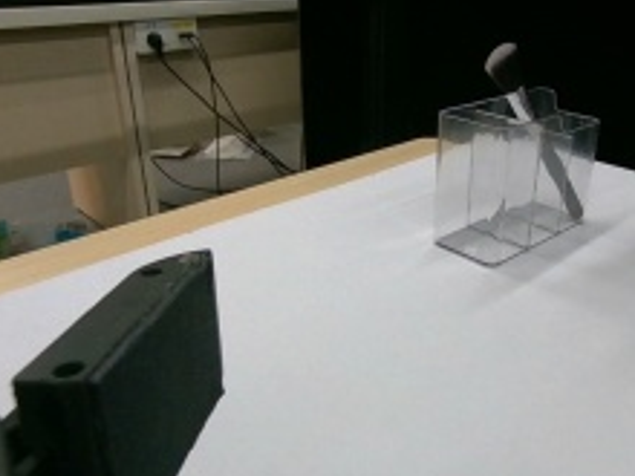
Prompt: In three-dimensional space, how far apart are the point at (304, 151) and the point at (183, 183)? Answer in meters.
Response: Approx. 0.78 m.

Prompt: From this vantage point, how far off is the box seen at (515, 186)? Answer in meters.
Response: Approx. 0.42 m.

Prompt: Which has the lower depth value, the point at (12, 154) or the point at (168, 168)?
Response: The point at (12, 154).

